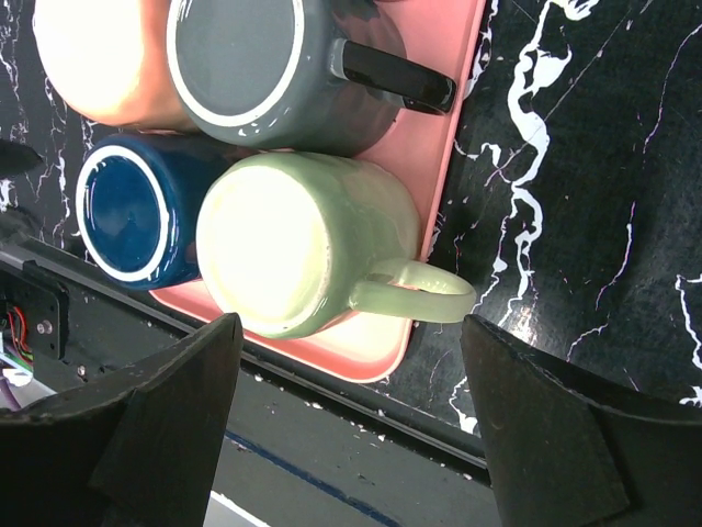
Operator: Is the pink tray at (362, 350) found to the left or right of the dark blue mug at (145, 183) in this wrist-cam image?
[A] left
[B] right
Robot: B
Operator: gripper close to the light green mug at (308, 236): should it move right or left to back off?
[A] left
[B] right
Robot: B
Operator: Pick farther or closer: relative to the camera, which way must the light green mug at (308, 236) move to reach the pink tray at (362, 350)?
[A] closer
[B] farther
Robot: B
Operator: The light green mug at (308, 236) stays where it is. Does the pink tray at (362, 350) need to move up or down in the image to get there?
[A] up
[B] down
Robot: A
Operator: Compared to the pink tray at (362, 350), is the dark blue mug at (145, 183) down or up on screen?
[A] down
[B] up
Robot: B
